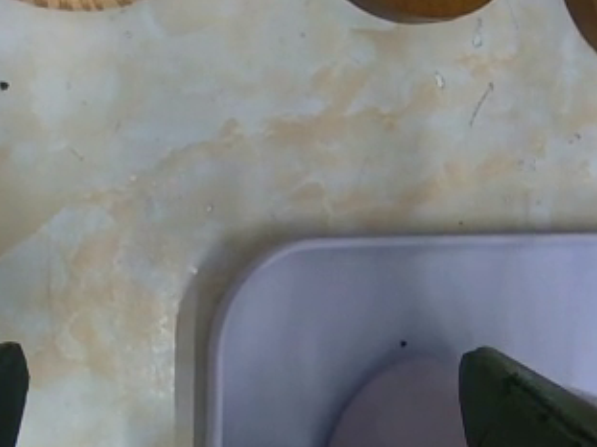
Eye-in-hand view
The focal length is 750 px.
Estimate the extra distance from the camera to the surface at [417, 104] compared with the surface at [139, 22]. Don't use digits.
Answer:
six centimetres
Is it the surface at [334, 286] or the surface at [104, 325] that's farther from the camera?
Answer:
the surface at [334, 286]
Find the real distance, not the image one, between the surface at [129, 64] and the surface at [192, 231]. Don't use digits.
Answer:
five centimetres
